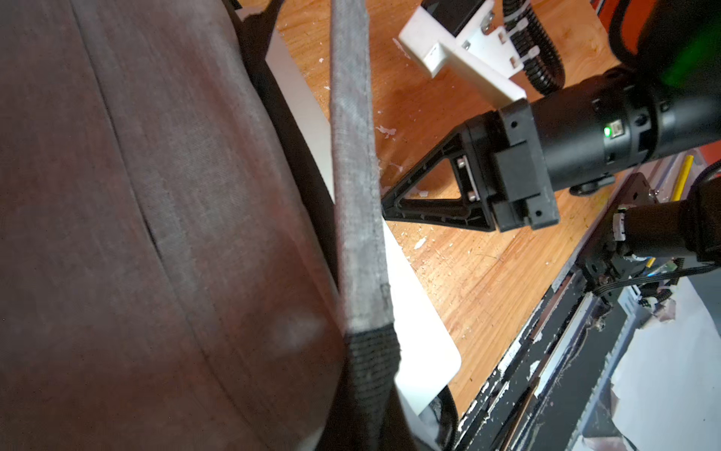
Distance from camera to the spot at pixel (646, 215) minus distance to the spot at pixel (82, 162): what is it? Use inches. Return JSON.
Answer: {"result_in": 8.2}
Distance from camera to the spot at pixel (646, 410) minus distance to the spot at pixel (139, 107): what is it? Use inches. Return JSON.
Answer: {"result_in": 8.1}
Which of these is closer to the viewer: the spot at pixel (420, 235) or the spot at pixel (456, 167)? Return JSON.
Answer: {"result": "spot at pixel (456, 167)"}
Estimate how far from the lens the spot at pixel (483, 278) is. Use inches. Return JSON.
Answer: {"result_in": 10.2}
